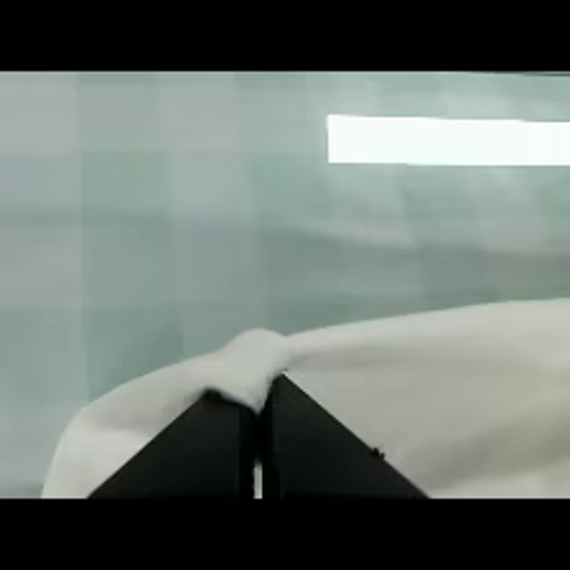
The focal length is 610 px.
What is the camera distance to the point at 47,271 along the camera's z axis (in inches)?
10.14

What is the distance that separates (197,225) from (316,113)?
3.62 inches

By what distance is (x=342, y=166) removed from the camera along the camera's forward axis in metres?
0.307

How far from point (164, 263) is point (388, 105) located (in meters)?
0.153

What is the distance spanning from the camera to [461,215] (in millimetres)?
310

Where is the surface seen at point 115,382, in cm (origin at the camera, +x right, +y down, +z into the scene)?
(-6.0, 3.5, 24.5)

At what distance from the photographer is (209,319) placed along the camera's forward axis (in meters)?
0.264

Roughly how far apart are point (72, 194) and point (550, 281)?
236 millimetres

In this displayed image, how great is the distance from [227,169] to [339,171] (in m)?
0.056

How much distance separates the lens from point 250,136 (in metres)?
0.305

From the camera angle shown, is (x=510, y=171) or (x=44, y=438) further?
(x=510, y=171)

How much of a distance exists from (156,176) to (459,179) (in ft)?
0.512

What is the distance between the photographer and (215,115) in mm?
305

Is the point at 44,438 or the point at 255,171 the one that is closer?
the point at 44,438

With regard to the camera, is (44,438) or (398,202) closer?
(44,438)

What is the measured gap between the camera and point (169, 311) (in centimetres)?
26.1

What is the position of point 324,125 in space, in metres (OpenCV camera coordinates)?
(0.030, -0.087, 0.315)

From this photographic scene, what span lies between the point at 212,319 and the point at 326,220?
0.075 meters

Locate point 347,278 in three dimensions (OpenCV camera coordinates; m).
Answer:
(0.038, -0.007, 0.284)

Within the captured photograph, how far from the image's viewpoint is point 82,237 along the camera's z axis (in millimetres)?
266

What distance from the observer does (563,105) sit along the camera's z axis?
356mm
